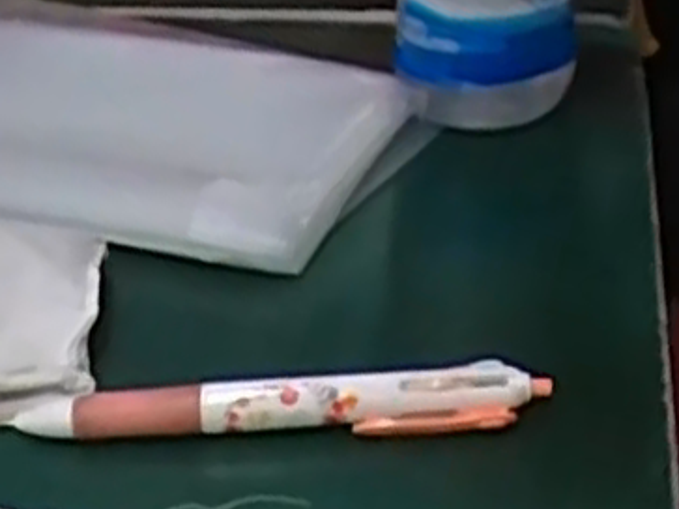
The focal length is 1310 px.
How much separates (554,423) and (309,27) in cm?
31.5

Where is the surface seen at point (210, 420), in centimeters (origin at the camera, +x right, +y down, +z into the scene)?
(-3.5, 4.5, 35.1)

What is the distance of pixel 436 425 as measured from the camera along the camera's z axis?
1.150ft

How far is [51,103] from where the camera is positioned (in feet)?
1.532

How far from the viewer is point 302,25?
61.7 cm

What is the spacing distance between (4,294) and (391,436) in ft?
0.412

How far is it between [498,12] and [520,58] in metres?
0.021

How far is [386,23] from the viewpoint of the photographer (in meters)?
0.589

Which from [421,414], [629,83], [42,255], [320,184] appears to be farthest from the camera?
[629,83]

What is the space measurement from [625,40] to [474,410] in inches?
11.57

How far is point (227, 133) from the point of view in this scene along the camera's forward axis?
1.466 feet

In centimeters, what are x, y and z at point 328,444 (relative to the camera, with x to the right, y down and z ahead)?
(-0.3, 5.1, 35.1)

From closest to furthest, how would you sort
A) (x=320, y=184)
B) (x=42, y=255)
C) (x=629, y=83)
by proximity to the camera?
(x=42, y=255) < (x=320, y=184) < (x=629, y=83)

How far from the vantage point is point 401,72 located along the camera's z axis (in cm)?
51.6

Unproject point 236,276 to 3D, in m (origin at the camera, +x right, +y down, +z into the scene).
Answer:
(-0.033, 0.007, 0.423)

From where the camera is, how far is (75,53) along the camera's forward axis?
0.523 meters

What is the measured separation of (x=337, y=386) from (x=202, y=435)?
0.039m

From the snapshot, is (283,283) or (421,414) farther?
(283,283)

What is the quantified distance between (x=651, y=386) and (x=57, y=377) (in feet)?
0.554

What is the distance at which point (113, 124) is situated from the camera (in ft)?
1.474

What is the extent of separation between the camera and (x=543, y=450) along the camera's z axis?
35.1 centimetres

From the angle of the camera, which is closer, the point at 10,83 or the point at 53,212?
the point at 53,212

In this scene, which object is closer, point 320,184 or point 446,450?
point 446,450
